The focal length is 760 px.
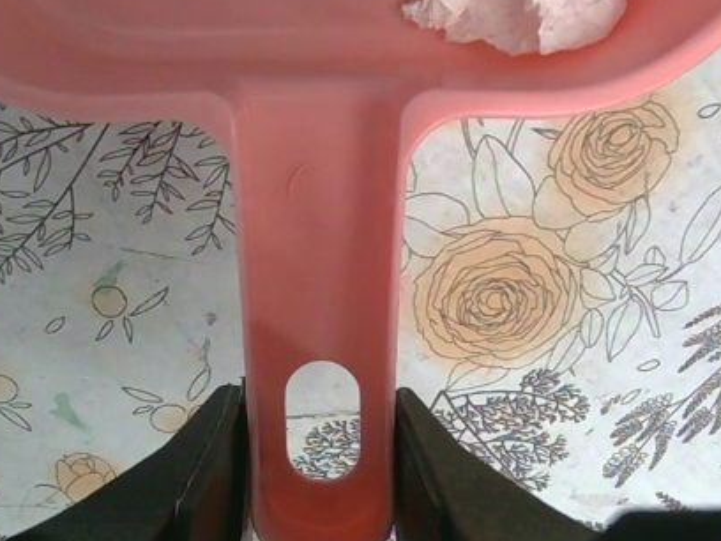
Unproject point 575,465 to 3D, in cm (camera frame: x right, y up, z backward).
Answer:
(5.9, -5.4, -20.8)

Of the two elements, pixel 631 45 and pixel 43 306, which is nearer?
pixel 631 45

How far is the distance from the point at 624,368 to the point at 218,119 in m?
0.128

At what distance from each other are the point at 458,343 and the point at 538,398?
2.9cm

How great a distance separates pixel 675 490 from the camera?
21.6cm

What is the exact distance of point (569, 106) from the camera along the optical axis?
10.6cm

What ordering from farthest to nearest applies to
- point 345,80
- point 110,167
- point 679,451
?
point 679,451
point 110,167
point 345,80

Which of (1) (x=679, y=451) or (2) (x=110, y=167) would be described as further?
(1) (x=679, y=451)

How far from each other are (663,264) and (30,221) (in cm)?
14.1

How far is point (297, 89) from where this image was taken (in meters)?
0.109

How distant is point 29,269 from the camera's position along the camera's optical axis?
0.164 m

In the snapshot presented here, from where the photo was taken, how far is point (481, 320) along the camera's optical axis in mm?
181

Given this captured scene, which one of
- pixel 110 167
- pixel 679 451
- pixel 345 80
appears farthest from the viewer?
pixel 679 451

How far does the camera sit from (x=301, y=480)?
0.436ft

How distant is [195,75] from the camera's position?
117 millimetres

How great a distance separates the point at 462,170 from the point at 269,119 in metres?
0.061

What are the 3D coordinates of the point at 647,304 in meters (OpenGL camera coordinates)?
(0.068, -0.008, -0.182)

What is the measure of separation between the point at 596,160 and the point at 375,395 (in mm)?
73

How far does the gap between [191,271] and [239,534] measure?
2.91 inches

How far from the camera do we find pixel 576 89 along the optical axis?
0.107 m

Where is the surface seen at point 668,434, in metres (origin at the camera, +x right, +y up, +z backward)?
(0.082, -0.044, -0.205)

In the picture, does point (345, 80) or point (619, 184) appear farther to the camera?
point (619, 184)

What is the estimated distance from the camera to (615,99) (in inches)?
4.34
